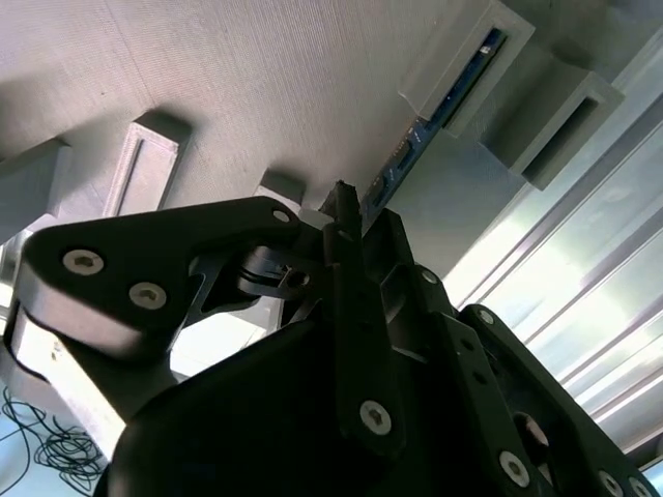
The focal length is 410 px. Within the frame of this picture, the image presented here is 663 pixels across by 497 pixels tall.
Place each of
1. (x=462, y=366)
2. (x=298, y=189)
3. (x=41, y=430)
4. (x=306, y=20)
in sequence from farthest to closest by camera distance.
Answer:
(x=41, y=430) > (x=298, y=189) > (x=306, y=20) > (x=462, y=366)

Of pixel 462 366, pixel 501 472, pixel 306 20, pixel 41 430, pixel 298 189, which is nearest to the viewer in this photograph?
pixel 501 472

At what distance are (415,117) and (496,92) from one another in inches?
1.12

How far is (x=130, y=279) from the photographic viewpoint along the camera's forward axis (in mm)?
75

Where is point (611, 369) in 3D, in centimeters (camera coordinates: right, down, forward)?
(15.3, 6.7, 22.0)

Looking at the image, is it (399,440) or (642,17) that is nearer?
(399,440)

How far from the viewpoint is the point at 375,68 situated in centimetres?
13.7

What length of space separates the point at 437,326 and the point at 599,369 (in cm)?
17.8

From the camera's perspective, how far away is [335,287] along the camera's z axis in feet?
0.312

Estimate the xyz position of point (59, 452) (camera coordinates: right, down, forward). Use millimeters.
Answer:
(-971, 746, 1455)

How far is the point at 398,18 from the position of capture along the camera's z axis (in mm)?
129

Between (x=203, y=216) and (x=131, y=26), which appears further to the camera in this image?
(x=131, y=26)

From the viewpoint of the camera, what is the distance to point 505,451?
0.224ft

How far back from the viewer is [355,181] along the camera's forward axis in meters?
0.158

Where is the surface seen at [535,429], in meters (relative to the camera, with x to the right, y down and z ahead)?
(0.046, 0.041, 0.091)

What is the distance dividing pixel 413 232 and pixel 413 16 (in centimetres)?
7.9

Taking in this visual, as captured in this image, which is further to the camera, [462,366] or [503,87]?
[503,87]

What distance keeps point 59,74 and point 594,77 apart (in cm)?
17.0

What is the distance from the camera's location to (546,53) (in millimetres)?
134

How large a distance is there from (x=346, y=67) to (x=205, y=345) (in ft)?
0.508

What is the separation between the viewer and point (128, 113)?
0.146 metres

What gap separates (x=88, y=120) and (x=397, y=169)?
0.112 m

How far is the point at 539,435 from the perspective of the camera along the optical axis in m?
0.090
